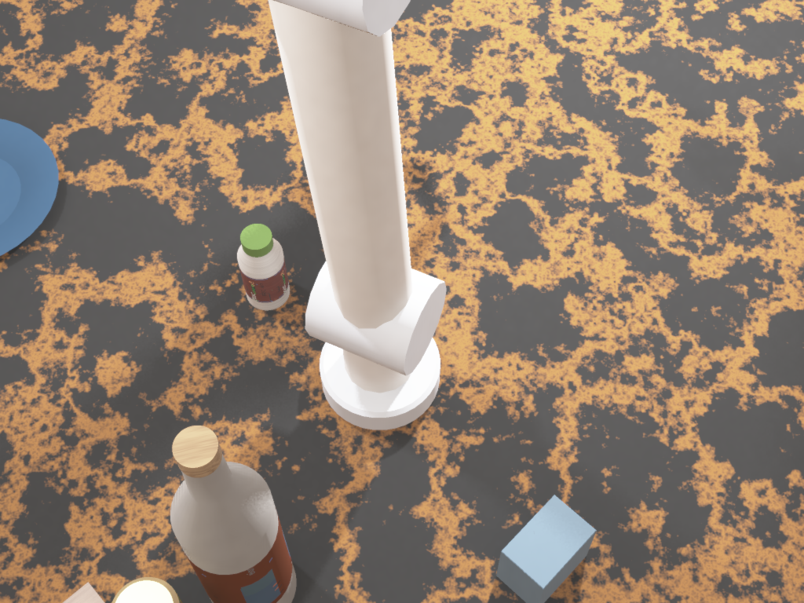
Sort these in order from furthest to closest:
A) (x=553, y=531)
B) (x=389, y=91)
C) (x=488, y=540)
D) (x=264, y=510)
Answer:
(x=488, y=540) > (x=553, y=531) > (x=264, y=510) > (x=389, y=91)

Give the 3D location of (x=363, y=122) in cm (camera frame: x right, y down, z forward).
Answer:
(-2.3, -10.9, 68.2)

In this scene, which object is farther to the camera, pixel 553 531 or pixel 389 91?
pixel 553 531

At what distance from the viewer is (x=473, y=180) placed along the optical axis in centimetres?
121.3

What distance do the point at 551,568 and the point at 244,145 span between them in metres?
0.587

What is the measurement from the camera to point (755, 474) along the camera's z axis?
3.392 feet

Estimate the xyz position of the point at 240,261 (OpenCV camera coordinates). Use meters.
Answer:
(-0.155, -0.038, 1.075)

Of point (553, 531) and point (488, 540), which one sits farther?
point (488, 540)

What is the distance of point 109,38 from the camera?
132.8cm

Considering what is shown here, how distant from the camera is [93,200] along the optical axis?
120.5 centimetres

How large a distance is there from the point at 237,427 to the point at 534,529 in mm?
304

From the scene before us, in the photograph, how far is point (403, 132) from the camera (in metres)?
1.249

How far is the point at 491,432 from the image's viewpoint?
1.059m

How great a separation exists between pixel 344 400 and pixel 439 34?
1.665 ft

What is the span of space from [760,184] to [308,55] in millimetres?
728

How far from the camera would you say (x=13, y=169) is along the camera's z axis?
4.012 ft

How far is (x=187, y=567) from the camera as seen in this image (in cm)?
99.5
